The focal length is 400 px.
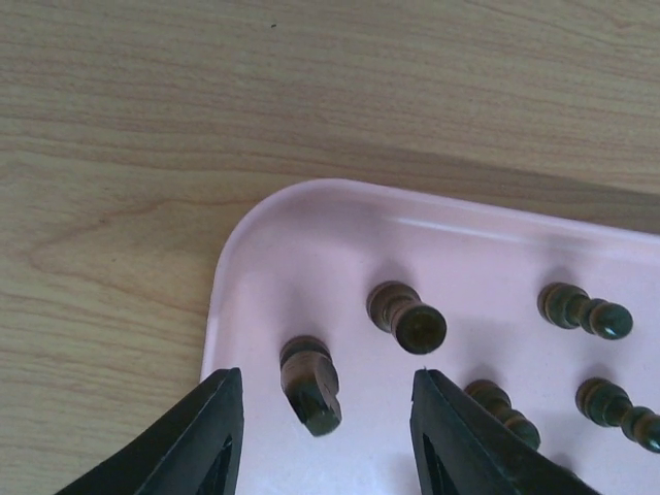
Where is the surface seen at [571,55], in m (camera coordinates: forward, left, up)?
(0.136, -0.084, 0.066)

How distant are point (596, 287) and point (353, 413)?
0.313ft

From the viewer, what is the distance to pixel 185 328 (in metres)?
0.13

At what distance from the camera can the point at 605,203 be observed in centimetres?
14.1

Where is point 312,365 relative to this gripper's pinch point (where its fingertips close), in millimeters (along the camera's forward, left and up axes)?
(9, 4, 4)

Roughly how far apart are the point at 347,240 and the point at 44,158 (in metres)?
0.10

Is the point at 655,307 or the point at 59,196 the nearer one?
the point at 59,196

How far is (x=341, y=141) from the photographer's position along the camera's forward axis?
0.13 m

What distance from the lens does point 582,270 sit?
13.9 centimetres

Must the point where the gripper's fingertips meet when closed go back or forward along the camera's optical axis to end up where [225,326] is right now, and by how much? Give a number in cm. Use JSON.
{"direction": "forward", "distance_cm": 2.9}

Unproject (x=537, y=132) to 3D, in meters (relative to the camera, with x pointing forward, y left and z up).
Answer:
(0.137, -0.072, 0.040)

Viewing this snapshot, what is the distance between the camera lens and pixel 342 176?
13.1cm

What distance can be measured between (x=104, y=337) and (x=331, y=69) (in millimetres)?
112

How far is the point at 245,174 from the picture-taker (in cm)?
12.8

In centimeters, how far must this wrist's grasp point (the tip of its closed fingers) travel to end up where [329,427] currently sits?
0.9

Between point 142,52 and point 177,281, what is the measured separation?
71 millimetres

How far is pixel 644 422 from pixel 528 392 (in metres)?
0.03

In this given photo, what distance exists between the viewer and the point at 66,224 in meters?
0.12

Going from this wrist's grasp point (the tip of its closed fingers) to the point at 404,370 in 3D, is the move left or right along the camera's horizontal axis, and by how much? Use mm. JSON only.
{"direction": "right", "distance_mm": 26}

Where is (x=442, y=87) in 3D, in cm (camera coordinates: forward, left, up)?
(13.2, -3.9, 5.4)

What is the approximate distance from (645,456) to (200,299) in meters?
0.17

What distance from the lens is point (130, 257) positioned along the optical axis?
126mm

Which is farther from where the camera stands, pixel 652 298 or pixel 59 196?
pixel 652 298

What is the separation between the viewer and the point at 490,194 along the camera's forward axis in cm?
13.7
